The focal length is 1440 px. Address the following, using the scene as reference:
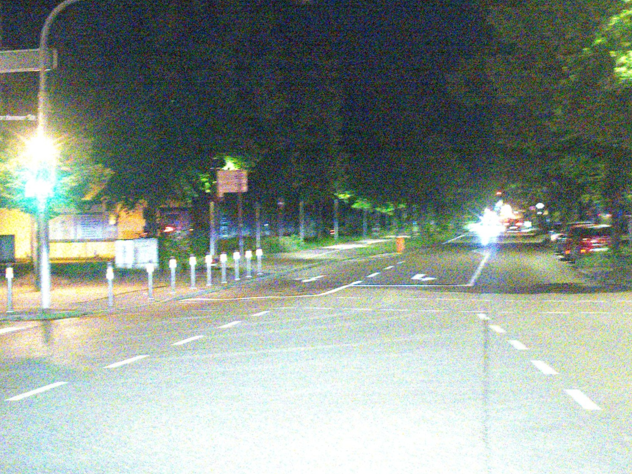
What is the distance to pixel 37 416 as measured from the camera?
11.7 meters

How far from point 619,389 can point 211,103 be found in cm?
4337

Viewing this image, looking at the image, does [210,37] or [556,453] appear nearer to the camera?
[556,453]

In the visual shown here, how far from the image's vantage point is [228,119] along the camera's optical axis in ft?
183

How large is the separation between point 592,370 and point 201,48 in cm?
3846

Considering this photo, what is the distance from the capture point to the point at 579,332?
21.7 metres

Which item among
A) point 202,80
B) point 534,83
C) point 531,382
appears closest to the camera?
point 531,382

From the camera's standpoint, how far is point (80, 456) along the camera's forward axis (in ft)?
32.0

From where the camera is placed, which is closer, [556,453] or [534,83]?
[556,453]

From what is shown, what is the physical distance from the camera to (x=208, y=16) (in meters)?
53.4

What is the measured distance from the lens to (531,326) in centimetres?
2288

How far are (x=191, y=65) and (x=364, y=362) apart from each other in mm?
36214

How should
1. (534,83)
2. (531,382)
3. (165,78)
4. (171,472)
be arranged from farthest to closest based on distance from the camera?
1. (165,78)
2. (534,83)
3. (531,382)
4. (171,472)

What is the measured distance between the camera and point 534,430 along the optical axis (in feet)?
36.0

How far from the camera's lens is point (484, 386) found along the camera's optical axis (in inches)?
558

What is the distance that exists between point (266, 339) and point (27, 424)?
28.6 ft

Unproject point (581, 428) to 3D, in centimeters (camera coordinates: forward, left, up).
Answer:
(1103, -202, -145)

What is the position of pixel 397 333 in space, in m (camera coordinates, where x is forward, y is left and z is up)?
(21.16, -1.20, -1.41)

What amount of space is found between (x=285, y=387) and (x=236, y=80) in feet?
127

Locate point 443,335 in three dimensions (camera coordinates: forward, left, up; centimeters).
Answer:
(2090, -184, -141)

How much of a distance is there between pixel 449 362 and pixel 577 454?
6.76 meters

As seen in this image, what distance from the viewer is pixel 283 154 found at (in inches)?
2404

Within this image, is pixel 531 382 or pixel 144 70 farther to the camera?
pixel 144 70
